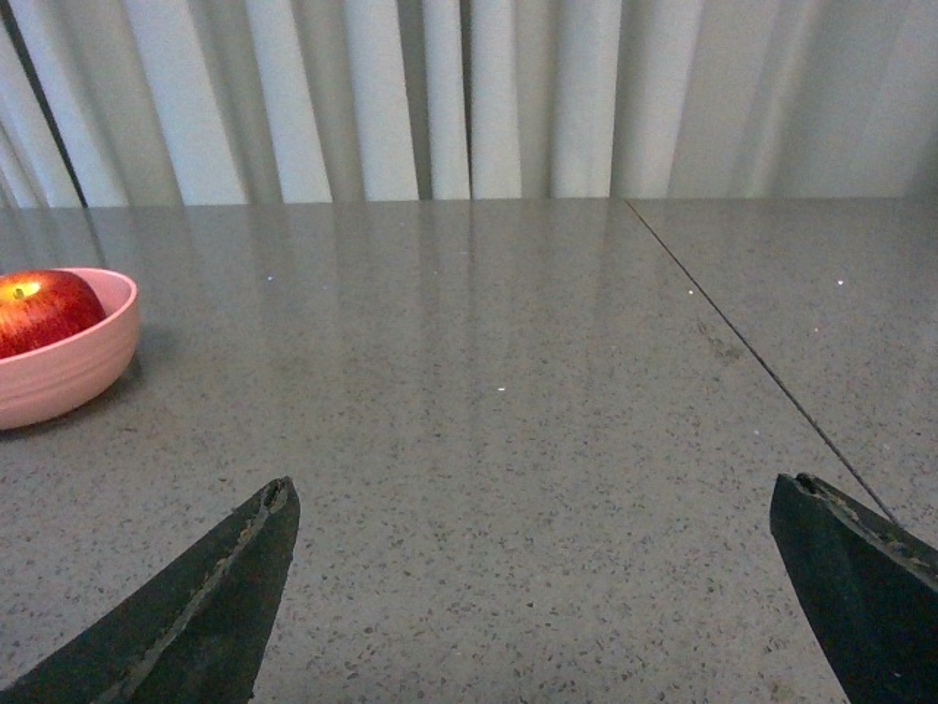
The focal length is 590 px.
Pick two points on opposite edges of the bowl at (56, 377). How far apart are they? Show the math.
Physical size ≈ 10.7 cm
Opposite edges: (19, 426), (125, 276)
Size in the image = √((125 − 19)² + (426 − 276)²) = 184 px
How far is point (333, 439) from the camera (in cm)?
31.1
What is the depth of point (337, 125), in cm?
69.9
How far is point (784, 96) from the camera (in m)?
0.69
